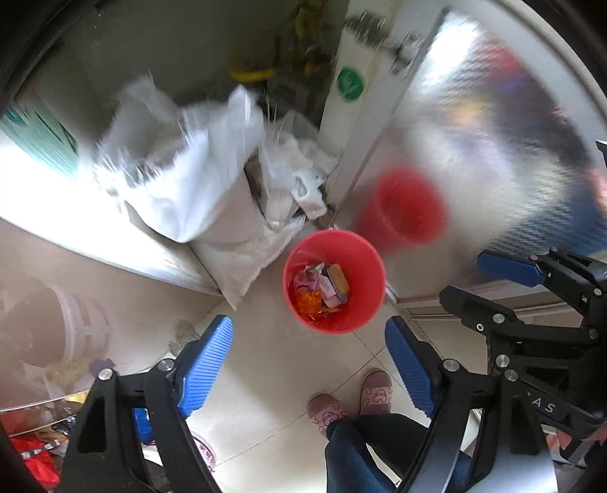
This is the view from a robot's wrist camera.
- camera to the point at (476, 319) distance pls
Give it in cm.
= 9.4
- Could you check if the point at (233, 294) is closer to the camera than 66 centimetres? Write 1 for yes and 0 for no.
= 1
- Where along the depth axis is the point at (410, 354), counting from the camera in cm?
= 7.8
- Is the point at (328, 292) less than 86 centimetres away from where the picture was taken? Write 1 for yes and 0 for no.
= 1
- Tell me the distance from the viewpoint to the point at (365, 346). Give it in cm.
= 66.2
